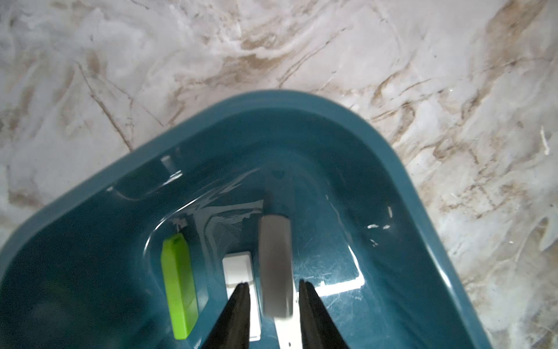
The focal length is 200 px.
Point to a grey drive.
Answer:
[275,259]

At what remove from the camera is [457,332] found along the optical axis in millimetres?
76

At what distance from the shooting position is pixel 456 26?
12.2 cm

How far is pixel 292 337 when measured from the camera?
0.411ft

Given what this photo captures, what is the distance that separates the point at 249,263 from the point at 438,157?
0.450 ft

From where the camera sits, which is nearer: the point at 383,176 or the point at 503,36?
the point at 383,176

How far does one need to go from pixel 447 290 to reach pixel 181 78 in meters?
0.17

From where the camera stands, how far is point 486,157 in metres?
0.13

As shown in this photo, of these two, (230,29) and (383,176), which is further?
(230,29)

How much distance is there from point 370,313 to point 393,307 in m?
0.01

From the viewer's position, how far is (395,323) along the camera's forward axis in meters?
0.13

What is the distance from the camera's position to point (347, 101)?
12.5cm

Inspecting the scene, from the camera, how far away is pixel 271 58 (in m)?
0.12

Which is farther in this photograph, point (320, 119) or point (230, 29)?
point (230, 29)

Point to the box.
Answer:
(301, 99)

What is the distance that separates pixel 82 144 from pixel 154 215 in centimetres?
6.8

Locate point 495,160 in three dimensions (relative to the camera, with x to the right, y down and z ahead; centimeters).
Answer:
(14.2, -1.1, 12.6)

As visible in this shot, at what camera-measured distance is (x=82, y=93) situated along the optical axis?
0.13m

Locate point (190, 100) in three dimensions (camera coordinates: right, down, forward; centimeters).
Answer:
(-5.6, -4.8, 12.7)
